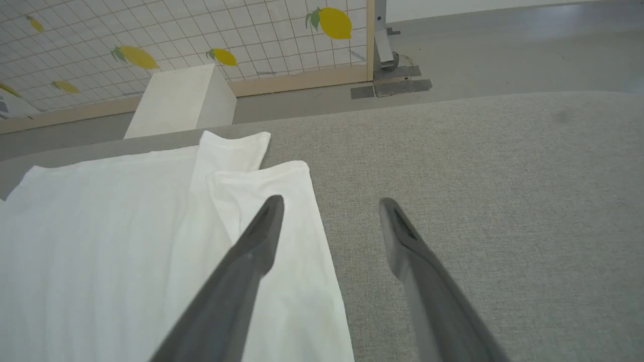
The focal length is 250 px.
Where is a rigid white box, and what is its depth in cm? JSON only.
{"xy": [181, 98], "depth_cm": 69.6}
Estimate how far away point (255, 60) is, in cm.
73.0
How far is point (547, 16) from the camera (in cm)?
80.1
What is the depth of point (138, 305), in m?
0.214
